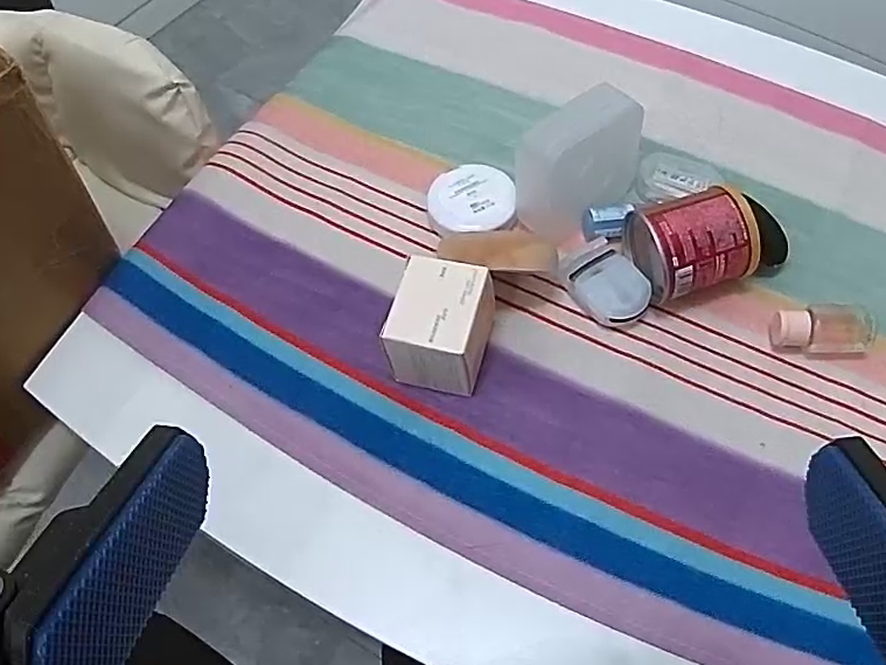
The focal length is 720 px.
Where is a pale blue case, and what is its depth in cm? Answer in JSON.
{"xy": [613, 292], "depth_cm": 39.9}
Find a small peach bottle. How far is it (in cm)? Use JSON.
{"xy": [823, 327], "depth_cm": 37.7}
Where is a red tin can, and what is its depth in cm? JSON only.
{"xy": [695, 246], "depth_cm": 37.9}
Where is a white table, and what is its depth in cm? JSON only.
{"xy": [220, 430], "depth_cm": 36.2}
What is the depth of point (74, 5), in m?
1.165
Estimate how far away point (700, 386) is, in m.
0.380
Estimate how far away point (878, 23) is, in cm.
111.6
